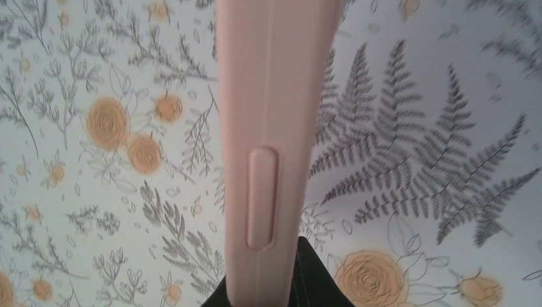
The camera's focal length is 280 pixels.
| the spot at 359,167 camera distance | 16.2 centimetres |
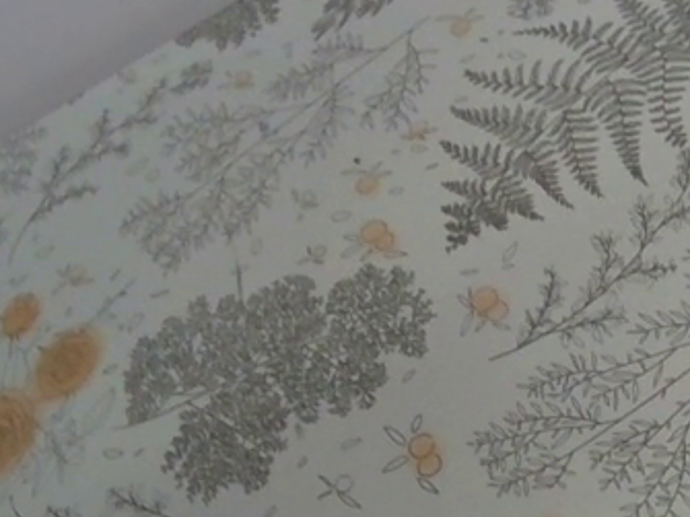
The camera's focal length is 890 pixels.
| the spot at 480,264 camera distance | 34.9 centimetres |
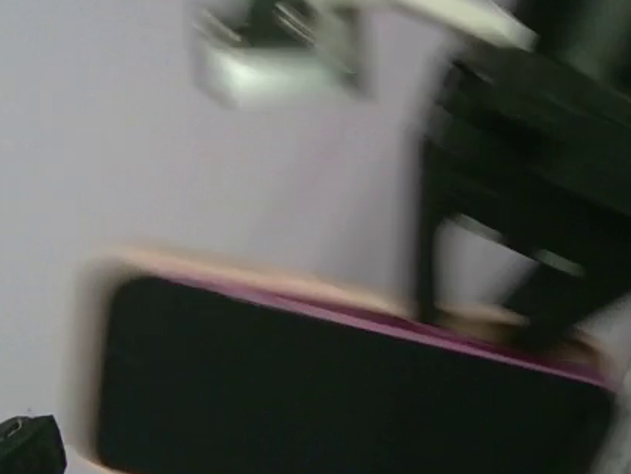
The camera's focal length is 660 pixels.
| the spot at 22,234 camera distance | 46.3 centimetres |
